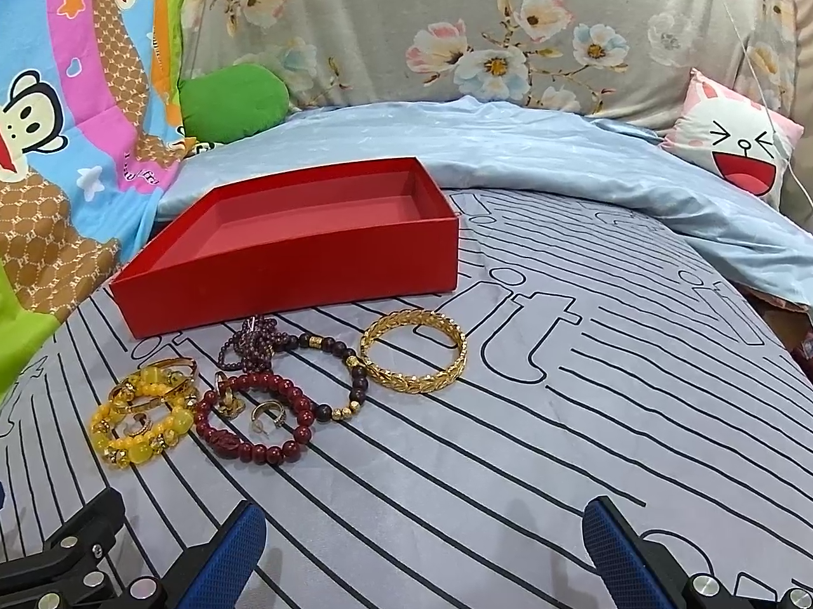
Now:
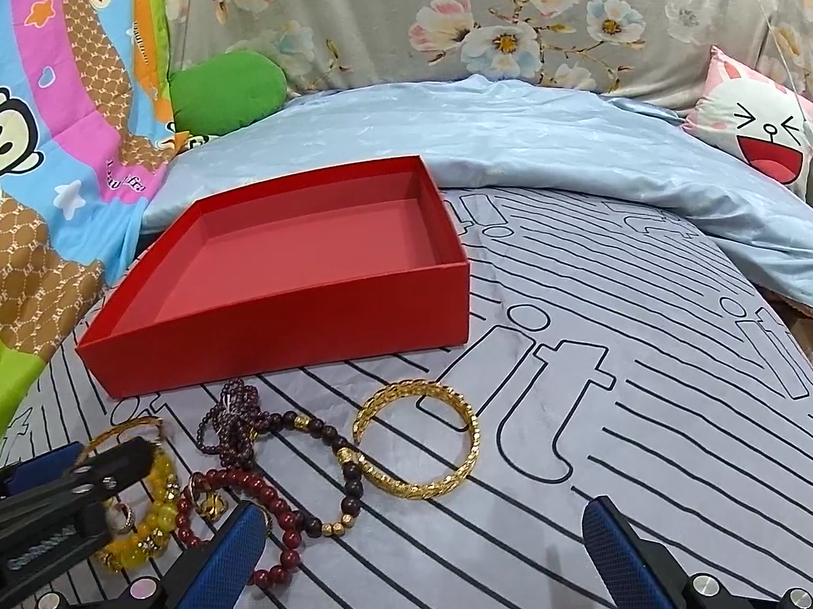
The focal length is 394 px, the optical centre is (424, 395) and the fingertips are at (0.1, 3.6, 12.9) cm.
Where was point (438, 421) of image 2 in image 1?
[432, 341]
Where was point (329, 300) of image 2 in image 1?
[339, 246]
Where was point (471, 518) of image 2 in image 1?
[461, 406]
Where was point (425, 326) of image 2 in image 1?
[420, 273]
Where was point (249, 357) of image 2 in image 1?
[267, 298]
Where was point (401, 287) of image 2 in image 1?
[401, 237]
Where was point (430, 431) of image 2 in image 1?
[425, 348]
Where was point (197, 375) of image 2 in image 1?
[219, 313]
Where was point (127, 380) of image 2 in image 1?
[153, 318]
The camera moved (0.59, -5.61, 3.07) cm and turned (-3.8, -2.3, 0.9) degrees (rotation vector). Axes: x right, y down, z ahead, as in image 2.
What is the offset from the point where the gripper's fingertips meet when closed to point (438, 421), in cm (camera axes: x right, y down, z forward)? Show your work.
Same point in image 1: (432, 341)
Lens distortion: small
Without the rotation = (432, 341) rotated by (3.8, 2.3, -0.9) degrees = (447, 314)
Shift in y = 314 - 421 = -107 px
Pixels from centre = 314 - 395 = -81 px
Depth = (focal length · move down - pixels from centre · move ahead) / shift = (394 · (-5.61) - (-81) · 3.07) / (-107) = (-2210.34 - (-248.67)) / (-107) = -1961.67 / (-107) = 18.3 cm
Right of the camera = (x - centre x) · depth / focal length = (438 - 424) · 18.3 / 394 = 0.7 cm
Down from the camera = (y - centre y) · depth / focal length = (421 - 395) · 18.3 / 394 = 1.2 cm
From the fingertips = (right, down, depth) - fingertips = (0.7, 1.2, 18.3) - (0.1, 3.6, 12.9) = (0.6, -2.4, 5.4) cm
Would closing now pinch that exact spot? no
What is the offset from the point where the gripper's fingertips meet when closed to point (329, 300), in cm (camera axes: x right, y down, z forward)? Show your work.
Same point in image 1: (339, 246)
Lens distortion: too large to triangulate
Estimated depth ≈ 17.7 cm
Right of the camera ≈ -4.4 cm
Down from the camera ≈ -4.5 cm
From the fingertips = (right, down, depth) - fingertips = (-4.4, -4.5, 17.7) - (0.1, 3.6, 12.9) = (-4.5, -8.1, 4.8) cm
Would closing now pinch that exact spot? no
